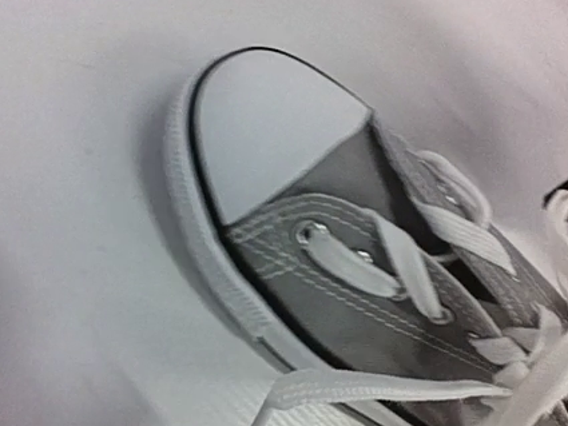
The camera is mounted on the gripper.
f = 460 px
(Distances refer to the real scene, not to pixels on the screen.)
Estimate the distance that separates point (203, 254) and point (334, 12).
Roughly 16.3 cm.
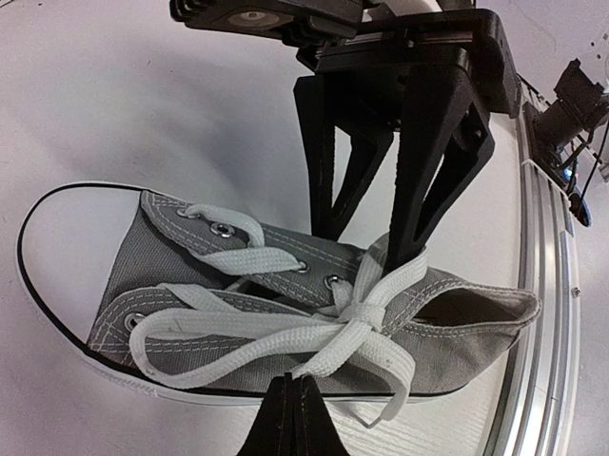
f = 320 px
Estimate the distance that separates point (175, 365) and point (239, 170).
Roughly 13.2 cm.
